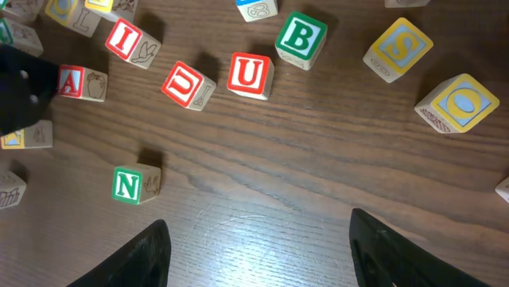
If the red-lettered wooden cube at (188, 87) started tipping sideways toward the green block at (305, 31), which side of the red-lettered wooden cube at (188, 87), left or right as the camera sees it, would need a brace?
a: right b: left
a
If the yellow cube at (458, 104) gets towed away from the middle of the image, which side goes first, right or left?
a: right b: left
a
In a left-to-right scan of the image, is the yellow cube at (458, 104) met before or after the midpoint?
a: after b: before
a
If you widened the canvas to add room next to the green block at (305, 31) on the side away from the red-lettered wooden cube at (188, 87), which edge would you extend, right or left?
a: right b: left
a
